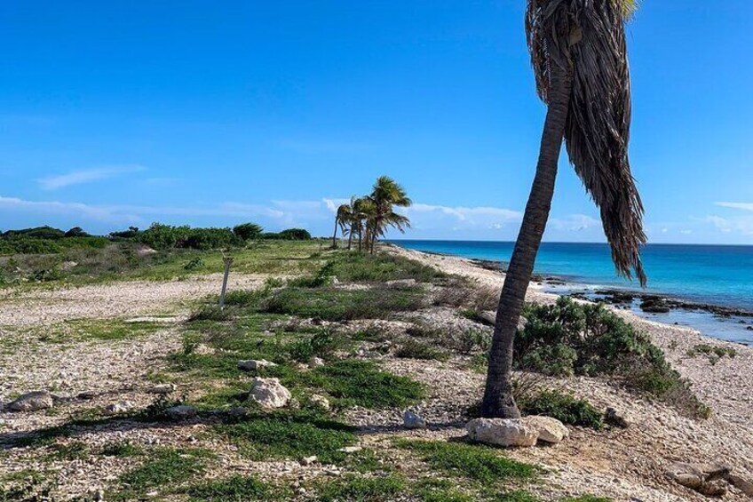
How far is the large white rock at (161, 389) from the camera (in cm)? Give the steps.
Opposite edges: (150, 389), (175, 388)
Physical span ≈ 35.8 cm
Span in the image = √((175 - 150)² + (389 - 388)²) = 25 px
Focal length ≈ 620 px
Distance from the camera = focal length × physical span / span in the image = 620 × 35.8 / 25 = 887.8 cm
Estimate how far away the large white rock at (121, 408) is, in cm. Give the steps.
Opposite edges: (105, 409), (132, 405)
Physical span ≈ 34.1 cm
Span in the image = √((132 - 105)² + (409 - 405)²) = 27 px
Distance from the camera = focal length × physical span / span in the image = 620 × 34.1 / 27 = 783.0 cm
